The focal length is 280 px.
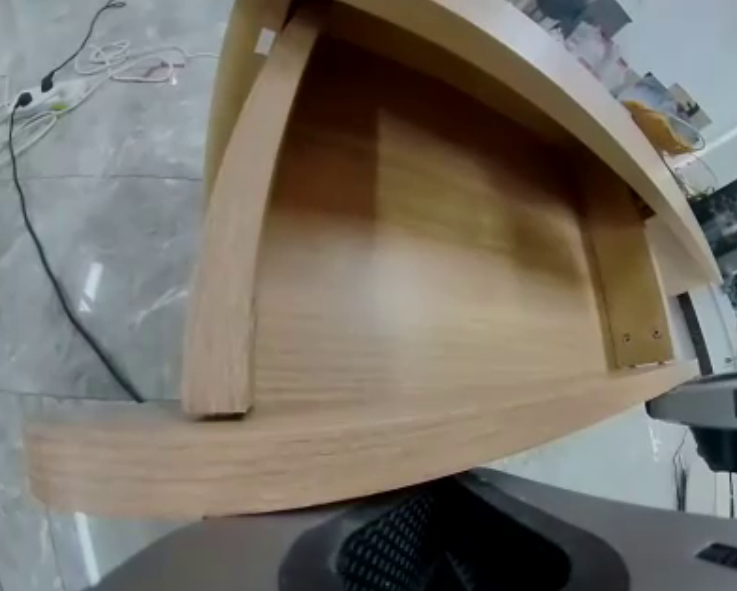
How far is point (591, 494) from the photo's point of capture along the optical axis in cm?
52.7

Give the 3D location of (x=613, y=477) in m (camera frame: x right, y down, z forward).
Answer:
(0.759, 0.600, 0.569)

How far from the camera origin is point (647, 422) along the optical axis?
725 millimetres

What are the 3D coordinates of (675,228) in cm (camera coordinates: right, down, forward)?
(29.9, -7.9, 17.3)

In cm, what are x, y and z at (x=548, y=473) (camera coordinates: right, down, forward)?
(42.9, 45.6, 52.7)

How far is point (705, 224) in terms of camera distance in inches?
35.61

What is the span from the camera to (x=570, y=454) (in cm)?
56.8

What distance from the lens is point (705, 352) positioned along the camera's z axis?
43.94 inches

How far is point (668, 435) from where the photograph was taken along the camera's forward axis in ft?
2.401

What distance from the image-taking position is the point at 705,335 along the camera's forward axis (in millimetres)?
1140

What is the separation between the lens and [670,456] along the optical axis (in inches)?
26.60

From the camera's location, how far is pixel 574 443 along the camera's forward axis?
0.587 m
